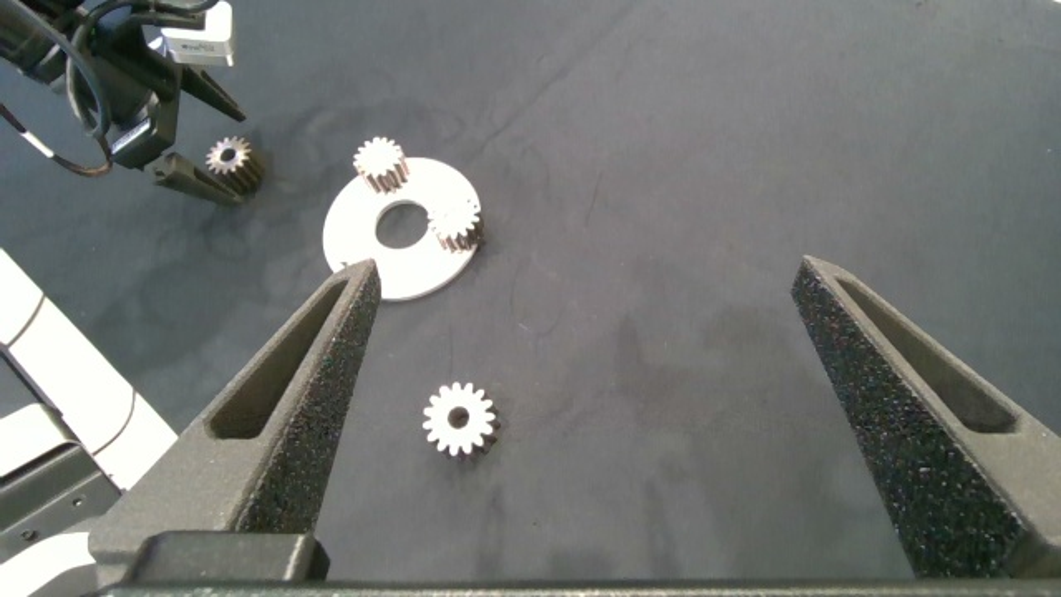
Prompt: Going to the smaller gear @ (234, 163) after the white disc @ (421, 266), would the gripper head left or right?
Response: left

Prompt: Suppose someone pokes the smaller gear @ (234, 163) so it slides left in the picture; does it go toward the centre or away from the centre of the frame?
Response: away from the centre

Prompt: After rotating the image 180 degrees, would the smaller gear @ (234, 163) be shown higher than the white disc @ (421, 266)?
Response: no

